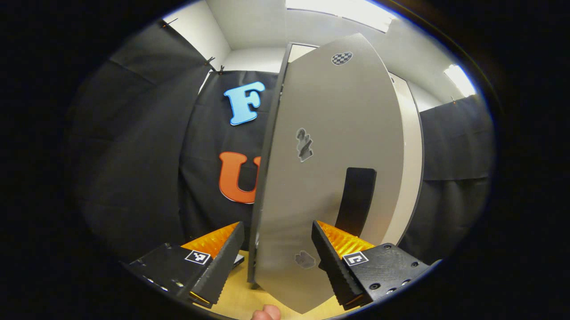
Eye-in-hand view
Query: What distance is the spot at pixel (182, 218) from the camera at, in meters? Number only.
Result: 0.635
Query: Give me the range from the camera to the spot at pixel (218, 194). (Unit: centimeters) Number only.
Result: 71.0
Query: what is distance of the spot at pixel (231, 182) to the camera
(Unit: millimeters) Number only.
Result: 740
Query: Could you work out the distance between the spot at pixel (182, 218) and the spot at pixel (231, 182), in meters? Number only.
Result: 0.427
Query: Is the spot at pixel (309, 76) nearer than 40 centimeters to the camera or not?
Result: Yes.
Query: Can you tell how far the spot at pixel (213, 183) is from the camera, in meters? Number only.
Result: 0.709
